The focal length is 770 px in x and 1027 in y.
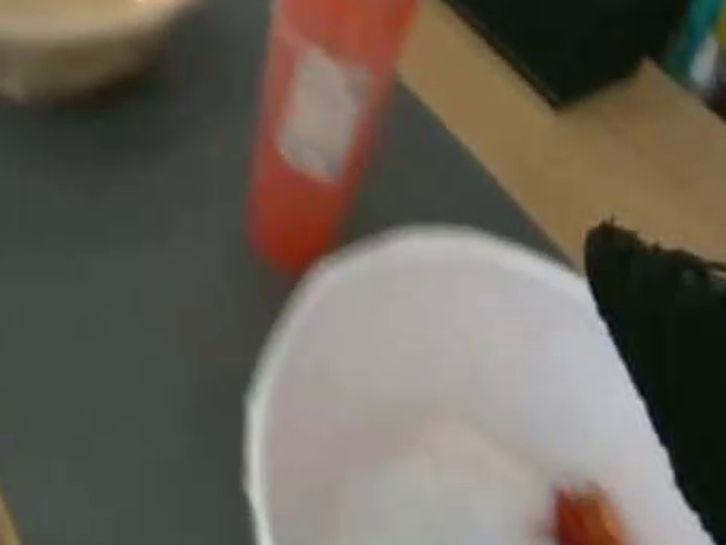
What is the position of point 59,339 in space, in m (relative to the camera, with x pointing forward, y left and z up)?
(0.417, 0.172, -0.029)

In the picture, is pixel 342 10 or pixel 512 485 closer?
pixel 342 10

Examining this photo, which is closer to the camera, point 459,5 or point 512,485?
point 512,485

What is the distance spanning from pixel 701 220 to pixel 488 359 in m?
0.310

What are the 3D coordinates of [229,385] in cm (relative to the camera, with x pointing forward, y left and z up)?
(43.6, 7.7, -4.8)

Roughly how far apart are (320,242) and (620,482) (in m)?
0.188

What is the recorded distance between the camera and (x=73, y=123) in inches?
20.21

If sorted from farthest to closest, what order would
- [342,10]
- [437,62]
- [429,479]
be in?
[437,62], [429,479], [342,10]

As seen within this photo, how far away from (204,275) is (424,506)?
16.6cm

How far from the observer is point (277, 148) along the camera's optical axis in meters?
0.441

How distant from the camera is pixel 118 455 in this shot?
39.1cm

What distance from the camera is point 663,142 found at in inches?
28.00

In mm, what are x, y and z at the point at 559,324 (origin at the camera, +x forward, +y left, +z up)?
(419, -97, -20)

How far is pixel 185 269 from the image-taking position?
471 mm

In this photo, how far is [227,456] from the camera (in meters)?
0.410

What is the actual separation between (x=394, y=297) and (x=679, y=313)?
0.947ft

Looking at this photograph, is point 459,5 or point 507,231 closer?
point 507,231

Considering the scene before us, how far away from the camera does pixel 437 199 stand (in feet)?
1.896

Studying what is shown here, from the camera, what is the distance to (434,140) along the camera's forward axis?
0.617 metres

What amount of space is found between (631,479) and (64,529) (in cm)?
28.3

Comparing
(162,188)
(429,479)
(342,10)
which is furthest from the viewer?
(162,188)

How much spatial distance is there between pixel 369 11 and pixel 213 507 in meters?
0.202

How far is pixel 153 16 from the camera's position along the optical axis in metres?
0.479
